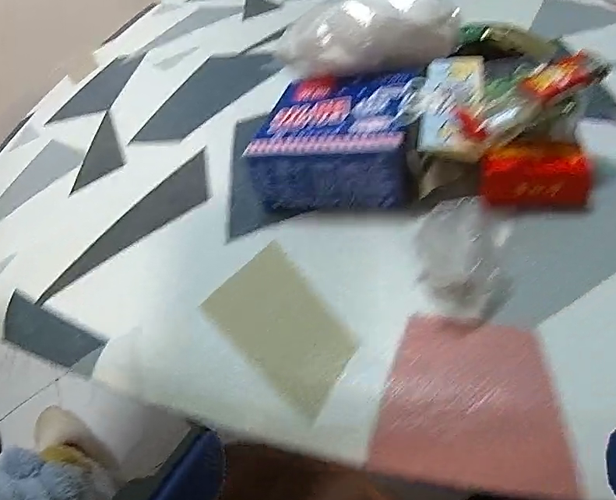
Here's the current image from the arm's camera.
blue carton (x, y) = x=331, y=148
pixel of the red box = x=538, y=176
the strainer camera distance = not in this picture
